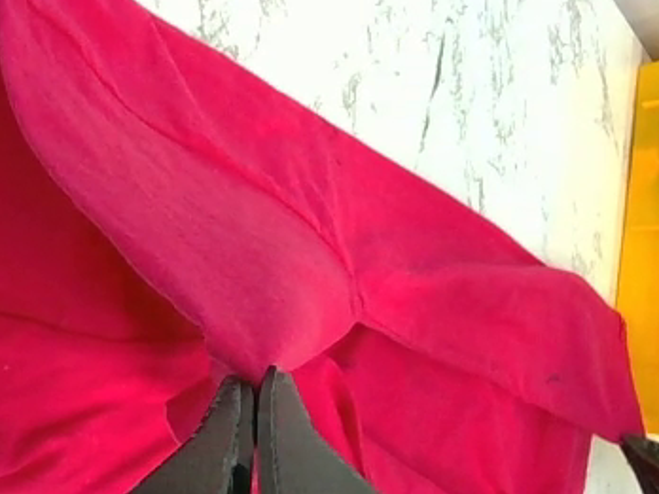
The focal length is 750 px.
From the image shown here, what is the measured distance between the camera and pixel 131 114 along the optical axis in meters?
0.273

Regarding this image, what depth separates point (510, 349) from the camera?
20.51 inches

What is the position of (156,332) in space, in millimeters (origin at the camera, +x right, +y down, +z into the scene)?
(-73, 36, 307)

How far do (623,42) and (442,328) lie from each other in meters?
0.426

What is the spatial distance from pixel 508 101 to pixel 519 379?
20.4 centimetres

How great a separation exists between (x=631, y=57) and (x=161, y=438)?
24.91 inches

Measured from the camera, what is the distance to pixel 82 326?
285 mm

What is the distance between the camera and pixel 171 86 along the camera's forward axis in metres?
0.291

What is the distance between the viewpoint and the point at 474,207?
53.0 centimetres

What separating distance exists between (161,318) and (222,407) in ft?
0.648

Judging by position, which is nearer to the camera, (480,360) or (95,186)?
(95,186)

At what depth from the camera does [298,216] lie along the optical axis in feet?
1.131

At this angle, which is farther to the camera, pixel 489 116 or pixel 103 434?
pixel 489 116

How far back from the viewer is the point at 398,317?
42.4 cm

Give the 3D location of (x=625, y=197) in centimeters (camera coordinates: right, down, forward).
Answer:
(28.0, -4.6, 73.5)

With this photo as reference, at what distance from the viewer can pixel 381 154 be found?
435mm

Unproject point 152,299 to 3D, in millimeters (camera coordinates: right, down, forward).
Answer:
(-74, 22, 303)

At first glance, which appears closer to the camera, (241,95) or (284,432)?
(284,432)

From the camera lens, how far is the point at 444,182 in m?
0.502

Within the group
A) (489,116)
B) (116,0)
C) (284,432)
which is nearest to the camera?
(284,432)

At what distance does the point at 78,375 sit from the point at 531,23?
464 millimetres

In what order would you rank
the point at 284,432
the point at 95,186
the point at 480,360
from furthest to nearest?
the point at 480,360
the point at 95,186
the point at 284,432

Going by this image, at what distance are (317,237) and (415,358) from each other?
13.2 cm
